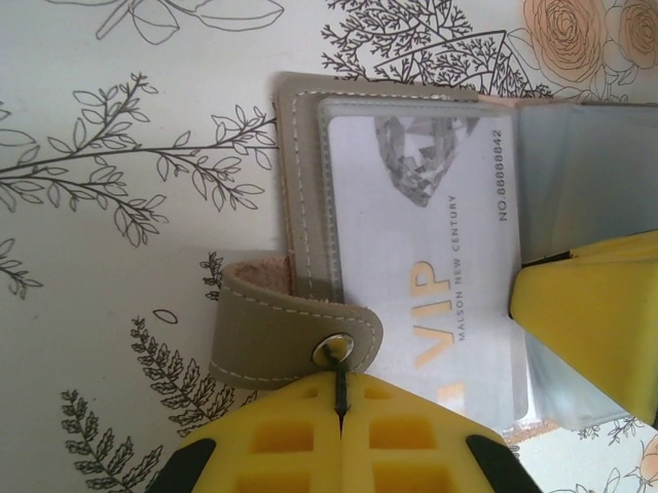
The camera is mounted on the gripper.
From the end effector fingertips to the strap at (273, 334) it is 1 in.
